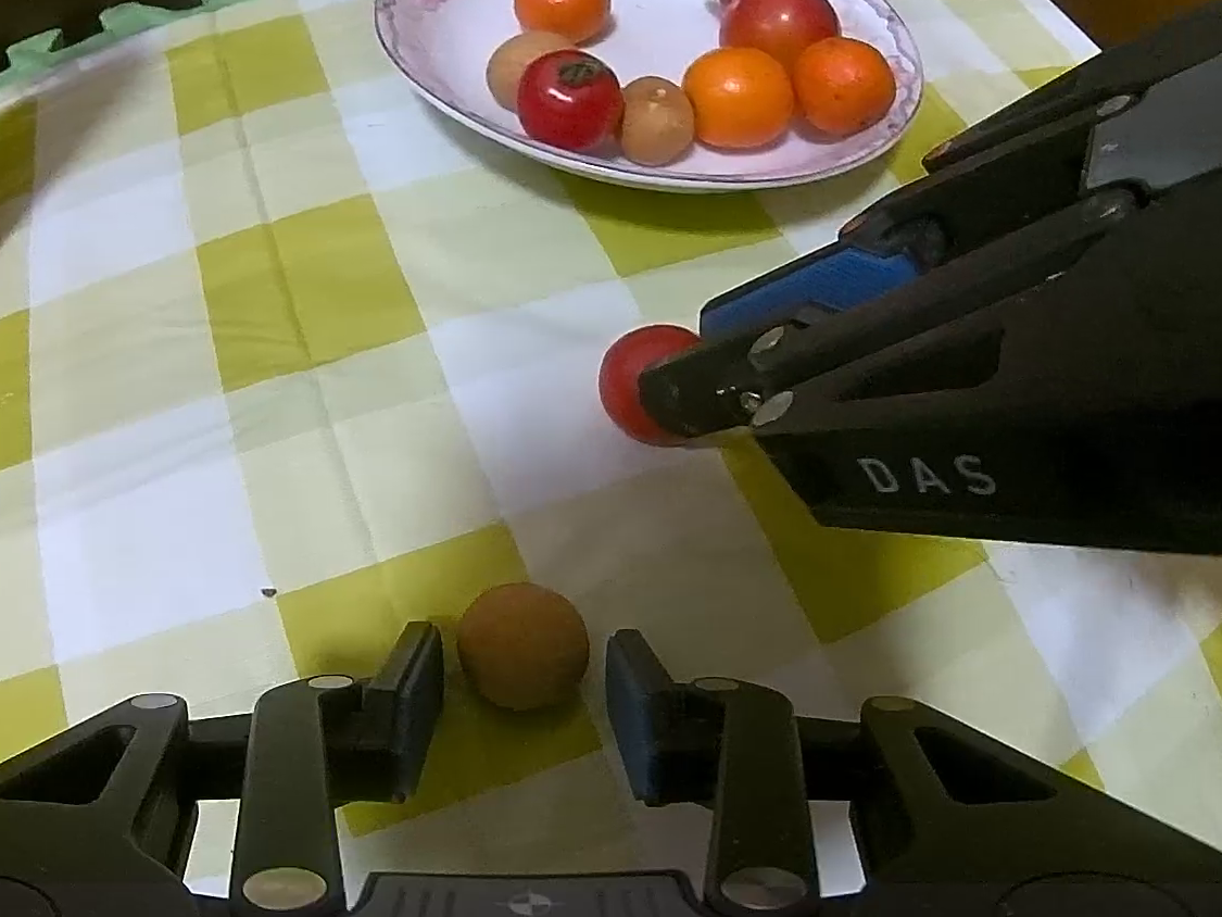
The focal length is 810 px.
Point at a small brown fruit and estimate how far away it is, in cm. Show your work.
Pixel: (521, 637)
Endpoints: (523, 582), (523, 710)
Span in pixels = 710 - 582 = 128 px
True span: about 2.5 cm
Depth = focal length * true span / span in pixels = 810 * 2.5 / 128 = 15.8 cm
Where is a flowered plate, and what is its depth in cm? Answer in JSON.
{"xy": [443, 4], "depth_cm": 25.3}
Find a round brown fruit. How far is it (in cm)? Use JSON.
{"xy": [654, 107], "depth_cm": 21.4}
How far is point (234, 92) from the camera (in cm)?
25.4
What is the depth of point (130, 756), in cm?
7.9
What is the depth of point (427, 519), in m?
0.185
